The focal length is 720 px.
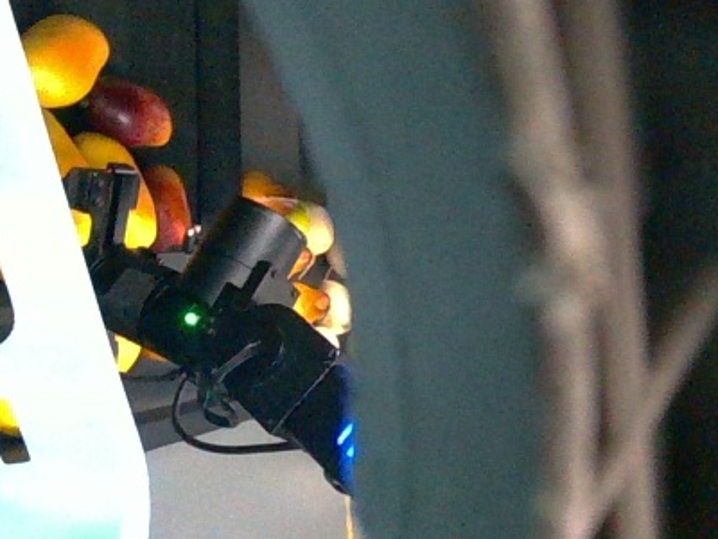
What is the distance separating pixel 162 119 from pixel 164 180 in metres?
0.054

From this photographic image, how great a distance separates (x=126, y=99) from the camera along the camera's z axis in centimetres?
63.4

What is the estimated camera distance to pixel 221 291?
474 mm

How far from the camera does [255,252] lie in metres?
0.487

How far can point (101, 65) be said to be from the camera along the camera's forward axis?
0.617 m

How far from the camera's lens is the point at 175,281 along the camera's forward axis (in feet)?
1.600

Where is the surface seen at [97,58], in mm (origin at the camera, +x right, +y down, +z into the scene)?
(-209, -170, 603)

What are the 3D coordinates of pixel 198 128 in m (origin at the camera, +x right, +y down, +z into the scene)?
(-0.169, -0.149, 0.787)

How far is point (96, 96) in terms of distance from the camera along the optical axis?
2.050ft

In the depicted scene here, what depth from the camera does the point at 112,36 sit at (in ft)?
2.280

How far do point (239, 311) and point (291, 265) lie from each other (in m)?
0.064

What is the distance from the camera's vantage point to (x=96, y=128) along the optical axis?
0.629 m

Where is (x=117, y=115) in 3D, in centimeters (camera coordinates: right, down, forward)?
(-20.2, -12.9, 62.8)

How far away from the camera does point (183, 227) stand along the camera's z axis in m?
0.656
